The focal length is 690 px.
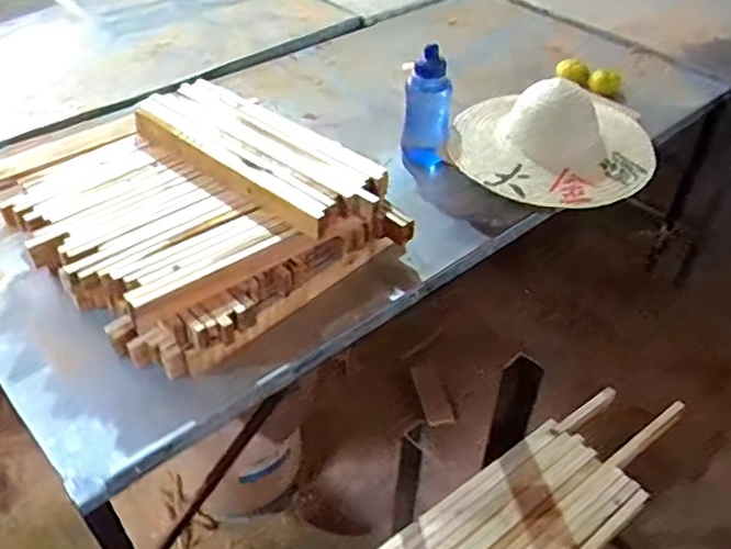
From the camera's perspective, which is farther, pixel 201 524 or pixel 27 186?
pixel 201 524

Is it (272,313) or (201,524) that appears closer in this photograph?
(272,313)

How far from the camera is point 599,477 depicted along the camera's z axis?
1165mm

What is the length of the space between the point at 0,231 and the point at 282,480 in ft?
2.65

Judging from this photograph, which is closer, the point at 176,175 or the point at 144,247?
the point at 144,247

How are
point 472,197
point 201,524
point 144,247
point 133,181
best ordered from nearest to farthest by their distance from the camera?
1. point 144,247
2. point 133,181
3. point 472,197
4. point 201,524

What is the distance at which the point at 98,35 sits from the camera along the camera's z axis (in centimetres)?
201.5

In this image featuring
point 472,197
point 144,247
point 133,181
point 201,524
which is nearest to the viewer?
point 144,247

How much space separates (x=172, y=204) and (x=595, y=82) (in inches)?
46.73

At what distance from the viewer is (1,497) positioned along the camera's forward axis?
158.5 cm

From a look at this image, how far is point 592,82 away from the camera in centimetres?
181.4

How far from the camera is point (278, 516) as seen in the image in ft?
5.19

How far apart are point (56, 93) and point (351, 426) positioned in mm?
1087

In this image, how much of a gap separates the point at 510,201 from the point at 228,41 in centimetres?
97.6

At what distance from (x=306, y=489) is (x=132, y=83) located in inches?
42.99

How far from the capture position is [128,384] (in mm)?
1077

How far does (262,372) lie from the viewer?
42.66 inches

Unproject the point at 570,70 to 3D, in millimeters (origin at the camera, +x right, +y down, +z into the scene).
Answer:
(532, -529, 1787)

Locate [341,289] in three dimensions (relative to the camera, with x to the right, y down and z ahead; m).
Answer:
(-0.043, 0.027, 1.246)

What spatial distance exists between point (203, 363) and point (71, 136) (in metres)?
0.70

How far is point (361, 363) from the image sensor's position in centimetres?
179.4

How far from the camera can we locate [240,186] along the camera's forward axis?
1.17 meters

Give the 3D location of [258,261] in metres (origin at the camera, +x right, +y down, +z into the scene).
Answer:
(-0.174, -0.020, 1.116)
